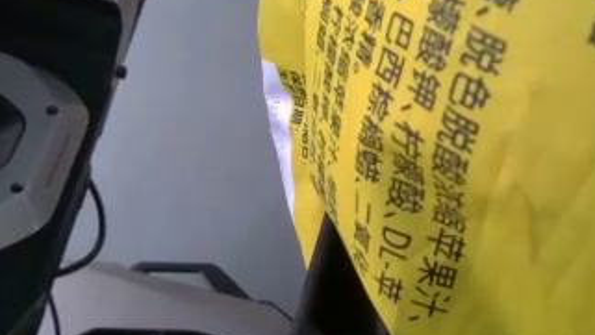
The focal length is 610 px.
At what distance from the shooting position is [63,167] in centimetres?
36.4

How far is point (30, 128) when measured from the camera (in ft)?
1.200

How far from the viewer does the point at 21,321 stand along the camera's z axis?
0.304m

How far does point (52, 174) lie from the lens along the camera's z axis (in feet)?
1.170

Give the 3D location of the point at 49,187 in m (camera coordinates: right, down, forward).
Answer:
(-0.137, 0.012, 0.351)

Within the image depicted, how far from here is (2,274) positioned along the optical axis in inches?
12.41

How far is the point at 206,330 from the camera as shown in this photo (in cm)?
96.6

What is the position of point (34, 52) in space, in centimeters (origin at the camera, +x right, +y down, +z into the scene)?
(-17.0, -7.4, 41.4)

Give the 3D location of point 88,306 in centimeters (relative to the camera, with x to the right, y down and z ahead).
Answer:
(-32.6, 21.9, 98.1)

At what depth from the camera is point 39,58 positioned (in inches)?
16.25

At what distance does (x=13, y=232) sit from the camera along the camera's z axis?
1.082ft

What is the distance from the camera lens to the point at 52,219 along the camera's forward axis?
34.6cm
